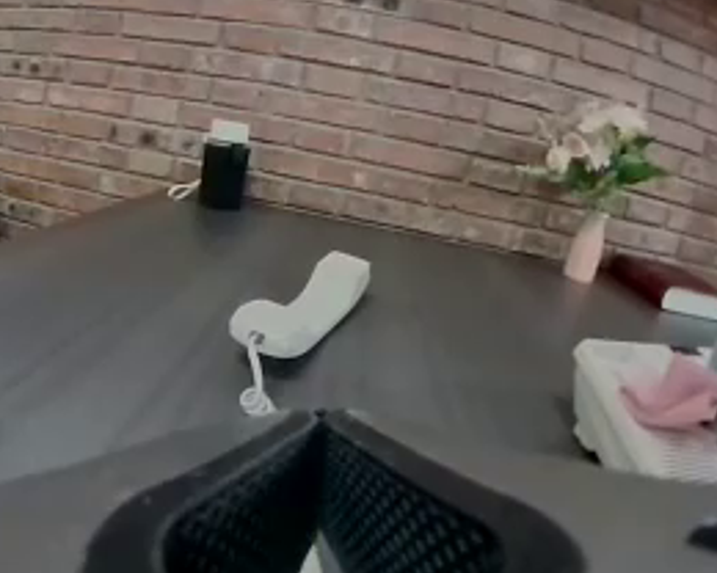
**Question:** Find the distance between the spot at pixel column 649, row 86 and the spot at pixel column 290, row 436. I need it in inches. Roughly is fine.
**Answer:** 39 inches

**Question:** Which object lies further away from the lens, the spot at pixel column 255, row 516 or the spot at pixel column 649, row 86?
**Answer:** the spot at pixel column 649, row 86

**Question:** Please report the distance between the lens and the spot at pixel column 4, row 381. I need it in inches. Roughly is fine.
**Answer:** 8 inches

**Question:** Give the depth of the spot at pixel column 643, row 210 relative to the camera. I need it in inches. Roughly is fine.
**Answer:** 32 inches

